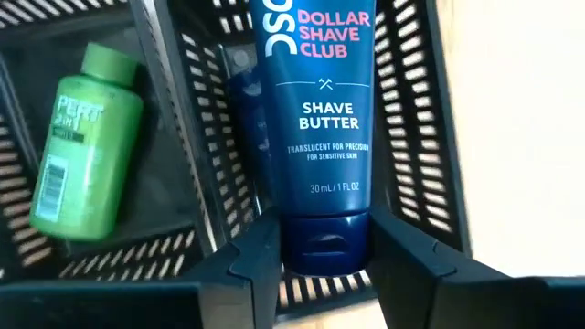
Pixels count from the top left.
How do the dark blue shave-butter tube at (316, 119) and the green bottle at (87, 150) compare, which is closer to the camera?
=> The dark blue shave-butter tube is closer to the camera.
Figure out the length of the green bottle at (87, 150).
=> I'd put the green bottle at (87, 150) at 9.7 cm.
